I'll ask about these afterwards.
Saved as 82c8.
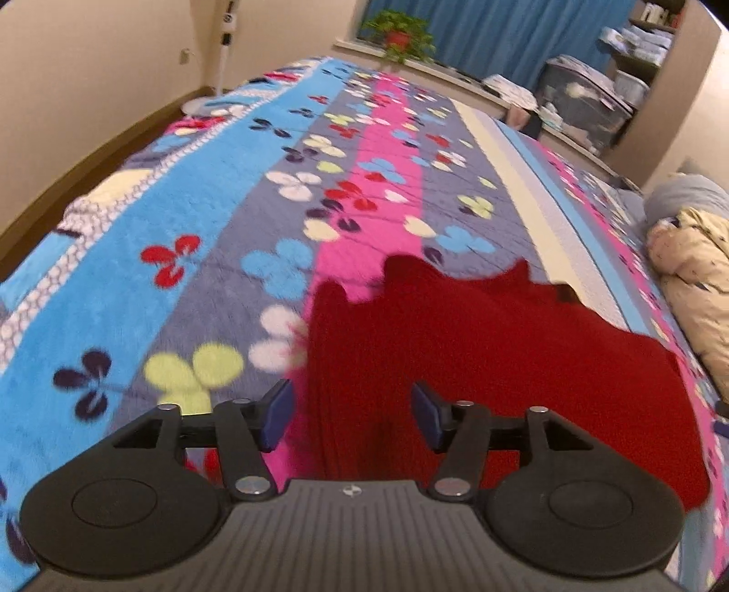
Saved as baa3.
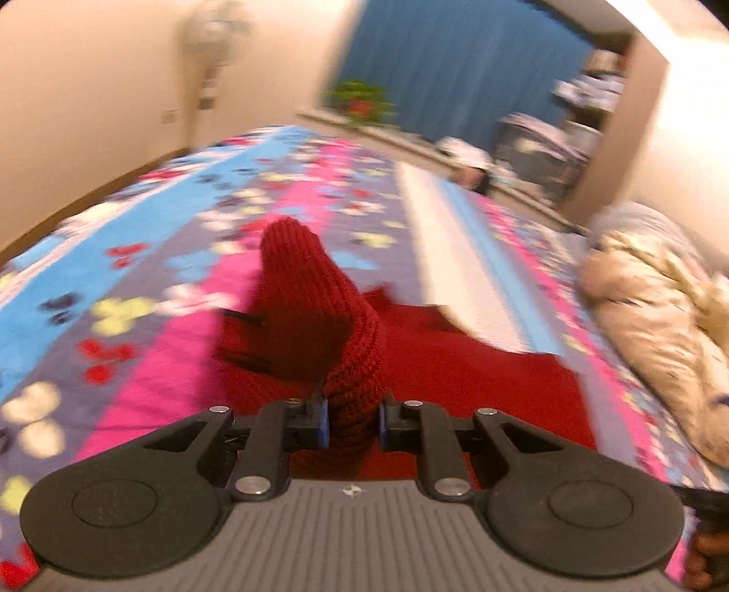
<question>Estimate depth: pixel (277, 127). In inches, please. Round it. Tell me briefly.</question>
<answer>51 inches.</answer>
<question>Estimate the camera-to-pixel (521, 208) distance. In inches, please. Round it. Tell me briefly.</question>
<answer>The depth is 80 inches.</answer>
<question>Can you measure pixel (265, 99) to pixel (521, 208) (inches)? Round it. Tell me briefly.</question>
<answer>Looks like 71 inches.</answer>
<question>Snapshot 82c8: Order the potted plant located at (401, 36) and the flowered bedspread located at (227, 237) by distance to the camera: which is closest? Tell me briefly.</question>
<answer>The flowered bedspread is the nearer one.</answer>
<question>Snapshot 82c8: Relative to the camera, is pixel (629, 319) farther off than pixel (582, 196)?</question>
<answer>No</answer>
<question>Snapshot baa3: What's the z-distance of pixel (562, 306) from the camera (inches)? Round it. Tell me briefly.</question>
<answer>Maybe 32 inches.</answer>
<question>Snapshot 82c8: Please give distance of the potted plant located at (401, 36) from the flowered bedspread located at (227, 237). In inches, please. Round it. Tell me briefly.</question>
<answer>approx 78 inches</answer>
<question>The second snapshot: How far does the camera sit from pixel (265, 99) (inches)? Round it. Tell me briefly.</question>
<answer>Its depth is about 68 inches.</answer>
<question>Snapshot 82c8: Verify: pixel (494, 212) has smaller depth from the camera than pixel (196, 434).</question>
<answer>No</answer>
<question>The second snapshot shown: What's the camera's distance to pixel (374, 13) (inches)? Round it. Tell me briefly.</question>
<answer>The depth is 73 inches.</answer>
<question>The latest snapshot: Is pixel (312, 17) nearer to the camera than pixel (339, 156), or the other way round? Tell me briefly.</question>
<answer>Pixel (339, 156) is nearer.</answer>
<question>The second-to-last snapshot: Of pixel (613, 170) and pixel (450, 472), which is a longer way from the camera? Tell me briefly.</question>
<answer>Pixel (613, 170) lies farther out.</answer>
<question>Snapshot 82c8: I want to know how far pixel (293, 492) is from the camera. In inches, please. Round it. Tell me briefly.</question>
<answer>Approximately 2 inches.</answer>
